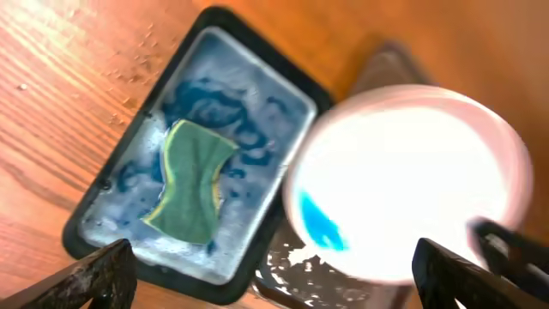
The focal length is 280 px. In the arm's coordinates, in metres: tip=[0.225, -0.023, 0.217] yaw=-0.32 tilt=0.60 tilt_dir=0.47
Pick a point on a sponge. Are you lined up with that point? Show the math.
Sponge: pixel (190, 179)
Where the gripper would land, going straight down: (185, 179)
Gap right in the picture ≈ 0.005 m
Gap up in the picture ≈ -0.002 m
Picture right, in the arm's axes = (cos(yaw), sin(yaw)) = (cos(-0.32), sin(-0.32)) = (0.949, -0.315)
Picture up, in the arm's axes = (-sin(yaw), cos(yaw)) = (0.315, 0.949)
Move = gap right × picture right + gap up × picture up = 0.005 × (0.949, -0.315) + (-0.002) × (0.315, 0.949) = (0.004, -0.003) m
Target = tip + move = (0.225, -0.023) + (0.004, -0.003) = (0.229, -0.026) m
Length of the move = √(0.004² + (-0.003)²) = 0.005 m
Lined up (within 0.02 m)? 0.005 < 0.02, so yes
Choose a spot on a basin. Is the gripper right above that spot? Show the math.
Basin: pixel (256, 102)
Where the gripper would land, going straight down: (185, 179)
Gap right in the picture ≈ 0.085 m
Gap up in the picture ≈ 0.085 m
Picture right, in the arm's axes = (cos(yaw), sin(yaw)) = (cos(-0.32), sin(-0.32)) = (0.949, -0.315)
Picture up, in the arm's axes = (-sin(yaw), cos(yaw)) = (0.315, 0.949)
Move = gap right × picture right + gap up × picture up = 0.085 × (0.949, -0.315) + 0.085 × (0.315, 0.949) = (0.107, 0.054) m
Target = tip + move = (0.225, -0.023) + (0.107, 0.054) = (0.332, 0.031) m
Length of the move = √(0.107² + 0.054²) = 0.120 m
Lined up (within 0.02 m)? 0.120 ≥ 0.02, so no
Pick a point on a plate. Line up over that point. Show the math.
Plate: pixel (412, 172)
Where the gripper would land, going straight down: (185, 179)
Gap right in the picture ≈ 0.169 m
Gap up in the picture ≈ 0.014 m
Picture right, in the arm's axes = (cos(yaw), sin(yaw)) = (cos(-0.32), sin(-0.32)) = (0.949, -0.315)
Picture up, in the arm's axes = (-sin(yaw), cos(yaw)) = (0.315, 0.949)
Move = gap right × picture right + gap up × picture up = 0.169 × (0.949, -0.315) + 0.014 × (0.315, 0.949) = (0.165, -0.040) m
Target = tip + move = (0.225, -0.023) + (0.165, -0.040) = (0.390, -0.063) m
Length of the move = √(0.165² + (-0.040)²) = 0.170 m
Already lined up (within 0.02 m)? 0.170 ≥ 0.02, so no
